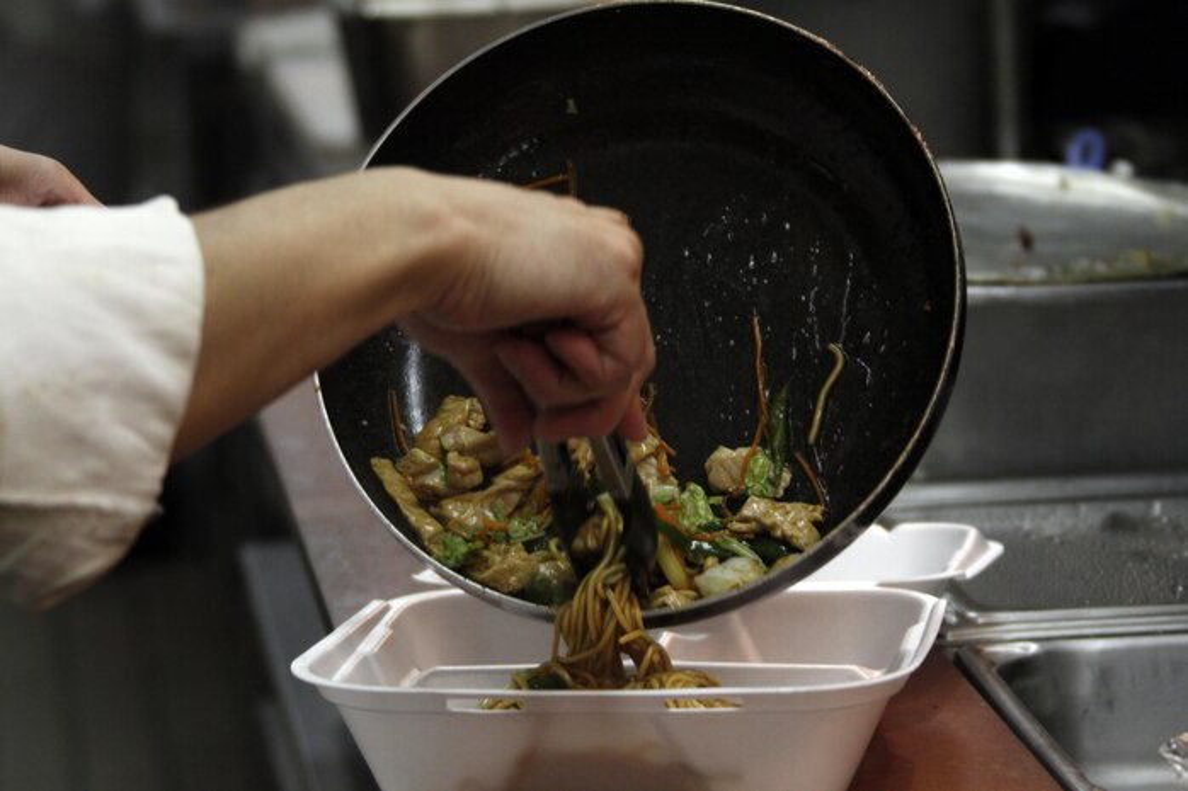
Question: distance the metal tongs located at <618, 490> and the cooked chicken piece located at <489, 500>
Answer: 7.4 cm.

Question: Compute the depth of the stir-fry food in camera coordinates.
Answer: 95.2 cm.

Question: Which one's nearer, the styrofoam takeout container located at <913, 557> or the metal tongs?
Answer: The metal tongs.

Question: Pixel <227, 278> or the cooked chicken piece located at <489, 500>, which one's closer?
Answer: Pixel <227, 278>.

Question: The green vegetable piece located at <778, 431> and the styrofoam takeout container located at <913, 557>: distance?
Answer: 12.8 cm.

